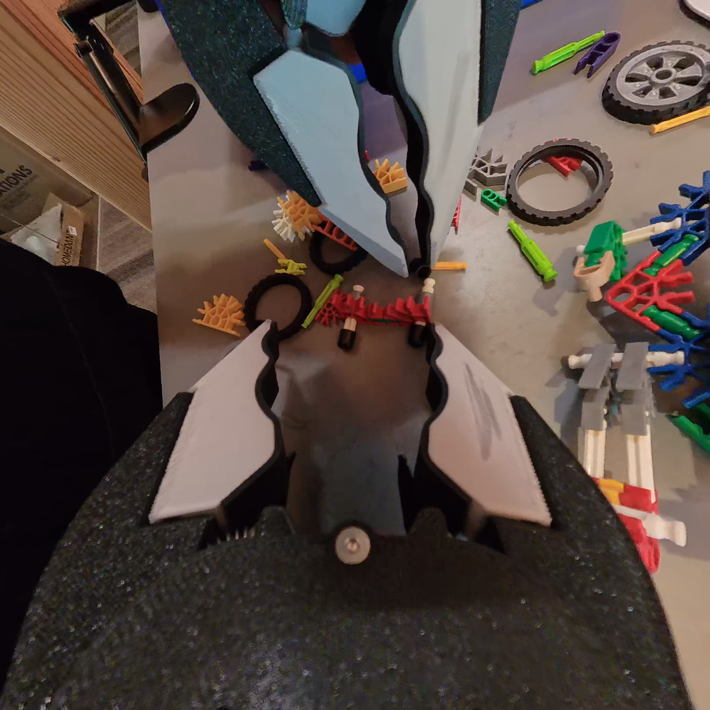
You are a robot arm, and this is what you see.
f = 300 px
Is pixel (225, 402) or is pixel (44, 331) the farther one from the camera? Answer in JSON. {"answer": "pixel (44, 331)"}
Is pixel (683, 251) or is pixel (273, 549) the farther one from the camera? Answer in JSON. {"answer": "pixel (683, 251)"}
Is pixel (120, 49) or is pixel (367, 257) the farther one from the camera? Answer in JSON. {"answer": "pixel (120, 49)"}
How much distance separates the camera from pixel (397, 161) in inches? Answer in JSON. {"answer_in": 8}
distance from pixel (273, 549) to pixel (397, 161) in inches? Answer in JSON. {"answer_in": 9}
